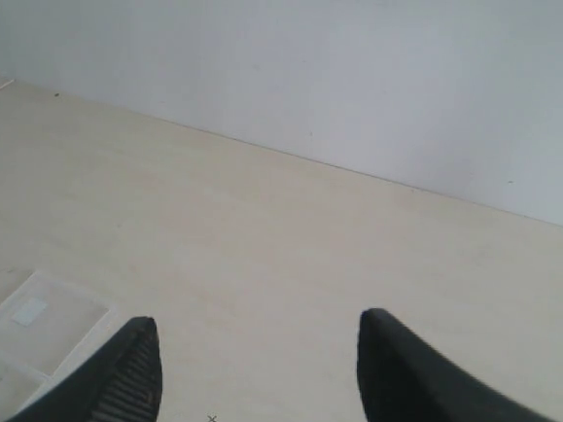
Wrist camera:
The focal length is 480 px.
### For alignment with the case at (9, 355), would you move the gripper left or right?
Left.

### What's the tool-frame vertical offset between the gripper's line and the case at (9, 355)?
Down 0.222 m.

